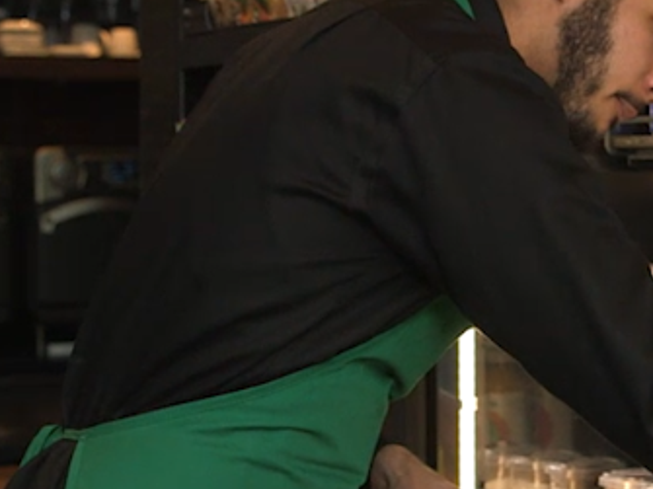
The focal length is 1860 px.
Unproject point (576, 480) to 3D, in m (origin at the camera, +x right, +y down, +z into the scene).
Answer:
(0.40, 0.38, 2.96)

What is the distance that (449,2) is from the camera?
6.50ft

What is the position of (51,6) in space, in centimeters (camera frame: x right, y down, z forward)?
(-98, -86, 689)

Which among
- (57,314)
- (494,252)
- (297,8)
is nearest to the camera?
(494,252)

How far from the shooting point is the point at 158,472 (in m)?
1.97

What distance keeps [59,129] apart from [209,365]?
550 centimetres

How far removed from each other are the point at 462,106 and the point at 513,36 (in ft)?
0.92

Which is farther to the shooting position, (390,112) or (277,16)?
(277,16)

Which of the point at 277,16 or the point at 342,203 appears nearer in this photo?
the point at 342,203

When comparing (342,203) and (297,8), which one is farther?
(297,8)

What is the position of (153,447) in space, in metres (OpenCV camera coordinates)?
(-0.18, 0.21, 1.98)

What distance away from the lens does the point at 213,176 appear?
197 centimetres

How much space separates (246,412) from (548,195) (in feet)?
1.33

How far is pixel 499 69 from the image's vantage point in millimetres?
1846

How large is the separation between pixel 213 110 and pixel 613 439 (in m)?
0.57

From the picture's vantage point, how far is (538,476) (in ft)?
9.93

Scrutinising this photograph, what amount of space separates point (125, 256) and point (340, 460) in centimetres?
32

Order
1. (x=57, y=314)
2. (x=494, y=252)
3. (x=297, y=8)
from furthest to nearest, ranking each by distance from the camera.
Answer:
(x=57, y=314) > (x=297, y=8) > (x=494, y=252)

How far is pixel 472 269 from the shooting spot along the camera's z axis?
5.95 ft

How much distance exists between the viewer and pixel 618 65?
204 centimetres

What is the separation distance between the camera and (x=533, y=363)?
6.04 ft

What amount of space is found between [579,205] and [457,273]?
139 mm

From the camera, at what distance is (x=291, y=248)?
1908mm
